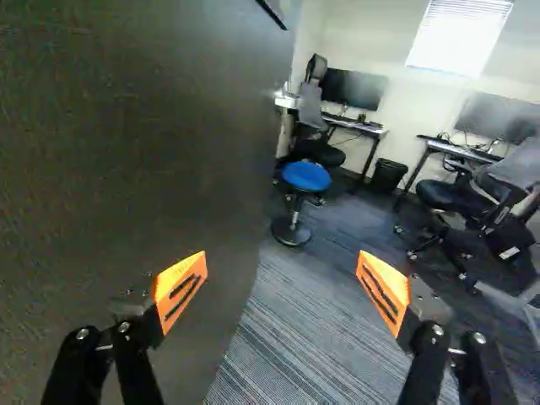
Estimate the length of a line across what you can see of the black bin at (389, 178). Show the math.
Real size ≈ 33.1 cm
Endpoints: (373, 173), (399, 182)
Size in pixels = sqrt((399 - 373)^2 + (182 - 173)^2) = 28 px
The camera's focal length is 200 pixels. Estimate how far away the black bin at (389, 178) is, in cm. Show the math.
Distance = focal length * real size / size in pixels = 200 * 33.1 / 28 = 236.4 cm
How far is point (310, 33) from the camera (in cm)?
227.7
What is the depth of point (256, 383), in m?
0.792
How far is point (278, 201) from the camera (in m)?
2.006
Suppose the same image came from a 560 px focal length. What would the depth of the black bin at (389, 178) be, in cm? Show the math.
Distance = focal length * real size / size in pixels = 560 * 33.1 / 28 = 662.0 cm
